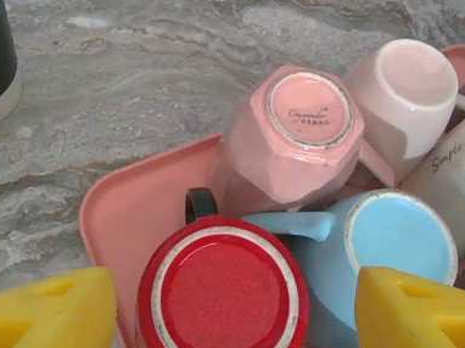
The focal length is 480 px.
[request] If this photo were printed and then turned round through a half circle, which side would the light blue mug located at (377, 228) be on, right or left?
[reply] Left
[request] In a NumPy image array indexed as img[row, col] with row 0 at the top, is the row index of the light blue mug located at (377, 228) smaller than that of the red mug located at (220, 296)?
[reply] Yes
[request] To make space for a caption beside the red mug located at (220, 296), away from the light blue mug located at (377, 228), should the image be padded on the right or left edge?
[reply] Left
